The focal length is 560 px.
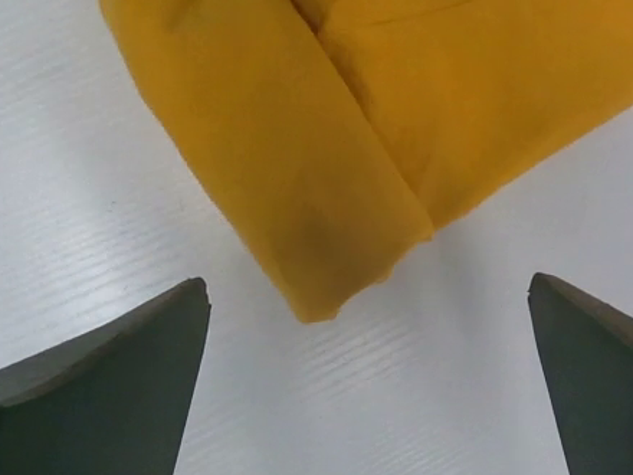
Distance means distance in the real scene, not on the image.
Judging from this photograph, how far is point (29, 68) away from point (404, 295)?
17.1 cm

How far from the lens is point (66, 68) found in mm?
222

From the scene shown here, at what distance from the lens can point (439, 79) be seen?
8.86 inches

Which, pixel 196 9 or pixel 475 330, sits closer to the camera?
pixel 196 9

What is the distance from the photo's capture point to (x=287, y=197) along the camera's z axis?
0.196 meters

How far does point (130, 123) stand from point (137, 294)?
67 millimetres

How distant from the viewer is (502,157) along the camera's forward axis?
23.0cm

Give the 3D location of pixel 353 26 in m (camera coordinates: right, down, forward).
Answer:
(0.015, -0.085, 0.223)

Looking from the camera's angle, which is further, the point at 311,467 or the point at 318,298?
the point at 311,467

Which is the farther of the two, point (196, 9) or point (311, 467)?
point (311, 467)

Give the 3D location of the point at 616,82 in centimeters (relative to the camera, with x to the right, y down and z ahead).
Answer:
(13.0, -6.7, 23.0)

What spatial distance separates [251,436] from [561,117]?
0.619 ft

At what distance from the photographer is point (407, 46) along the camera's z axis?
22.4 cm

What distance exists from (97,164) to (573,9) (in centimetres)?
20.5

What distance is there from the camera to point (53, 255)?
0.228 meters

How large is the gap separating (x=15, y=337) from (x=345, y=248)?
5.35 inches

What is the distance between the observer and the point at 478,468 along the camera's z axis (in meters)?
0.246

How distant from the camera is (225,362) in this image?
0.236 m

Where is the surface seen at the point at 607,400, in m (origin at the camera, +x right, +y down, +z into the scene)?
(0.053, 0.030, 0.098)

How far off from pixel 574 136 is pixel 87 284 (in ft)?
0.689

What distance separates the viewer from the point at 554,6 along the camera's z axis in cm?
22.5
